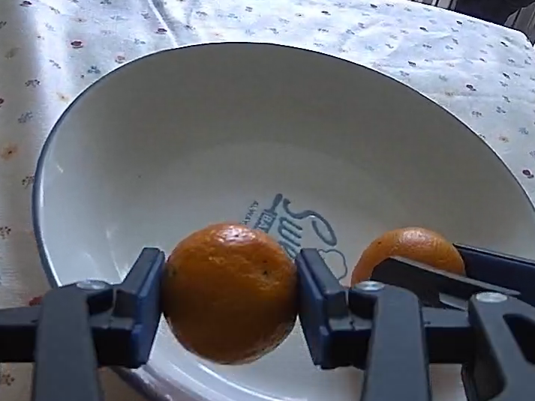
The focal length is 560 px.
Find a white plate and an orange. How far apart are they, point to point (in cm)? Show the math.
White plate: pixel (323, 151), depth: about 26.9 cm
Orange: pixel (228, 300), depth: about 12.1 cm
Offset in the image plane: about 5.3 cm
Depth offset = 26.9 - 12.1 = 14.8 cm
Straight-line distance = sqrt(offset in the image plane^2 + depth offset^2) = sqrt(5.3^2 + 14.8^2) = 15.7 cm
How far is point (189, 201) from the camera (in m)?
0.23
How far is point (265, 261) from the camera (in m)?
0.13
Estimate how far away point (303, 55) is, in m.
0.28
